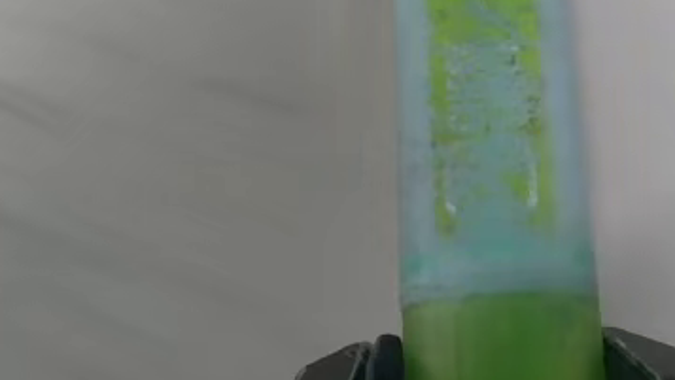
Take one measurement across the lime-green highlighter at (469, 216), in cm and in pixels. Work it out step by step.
Physical size ≈ 2.3 cm
Endpoints: (401, 221), (586, 208)
Size in the image = √((586 - 401)² + (221 - 208)²) = 185 px
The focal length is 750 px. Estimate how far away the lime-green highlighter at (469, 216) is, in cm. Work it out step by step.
Distance = focal length · physical size / size in the image = 750 · 2.3 / 185 = 9.3 cm
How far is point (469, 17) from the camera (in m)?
0.101
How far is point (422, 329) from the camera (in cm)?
9.0
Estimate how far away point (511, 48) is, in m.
0.100
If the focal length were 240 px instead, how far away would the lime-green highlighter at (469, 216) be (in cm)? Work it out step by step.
Distance = focal length · physical size / size in the image = 240 · 2.3 / 185 = 3.0 cm
